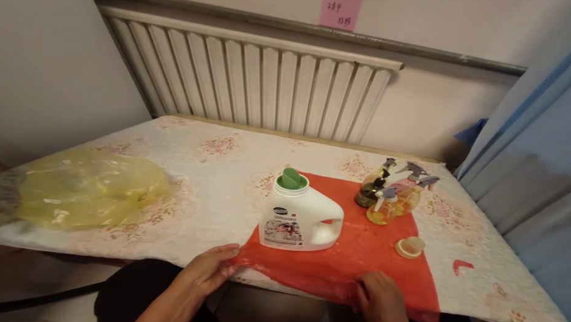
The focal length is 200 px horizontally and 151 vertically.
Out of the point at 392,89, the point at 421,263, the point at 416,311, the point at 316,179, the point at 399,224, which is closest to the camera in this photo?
the point at 416,311

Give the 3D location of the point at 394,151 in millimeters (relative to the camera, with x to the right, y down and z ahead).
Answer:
(641, -79, 1099)

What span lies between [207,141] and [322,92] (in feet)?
2.025

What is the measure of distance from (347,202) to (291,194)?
1.287ft

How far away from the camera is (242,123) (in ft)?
4.069

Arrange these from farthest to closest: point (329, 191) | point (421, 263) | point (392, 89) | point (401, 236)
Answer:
point (392, 89) > point (329, 191) > point (401, 236) > point (421, 263)

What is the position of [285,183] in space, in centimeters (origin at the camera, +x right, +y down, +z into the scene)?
(0.1, 4.9, 32.7)

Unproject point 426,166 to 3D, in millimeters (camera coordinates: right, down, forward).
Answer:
(750, 31, 950)

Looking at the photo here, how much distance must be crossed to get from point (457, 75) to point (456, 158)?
22.49 inches

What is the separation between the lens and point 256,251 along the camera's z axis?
431mm

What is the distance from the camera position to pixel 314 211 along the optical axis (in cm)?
35.3

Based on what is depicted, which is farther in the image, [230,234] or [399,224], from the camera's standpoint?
[399,224]

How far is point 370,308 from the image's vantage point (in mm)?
269

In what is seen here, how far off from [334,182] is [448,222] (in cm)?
43.7

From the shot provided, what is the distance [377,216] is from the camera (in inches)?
22.09

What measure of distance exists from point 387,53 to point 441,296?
106.1cm

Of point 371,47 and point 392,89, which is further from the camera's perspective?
point 392,89

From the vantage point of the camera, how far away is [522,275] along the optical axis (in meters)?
0.393

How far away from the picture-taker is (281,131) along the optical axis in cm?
124.3

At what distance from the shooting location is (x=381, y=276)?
1.018ft

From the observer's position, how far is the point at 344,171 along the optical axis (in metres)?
0.816

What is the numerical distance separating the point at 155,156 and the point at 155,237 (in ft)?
1.522
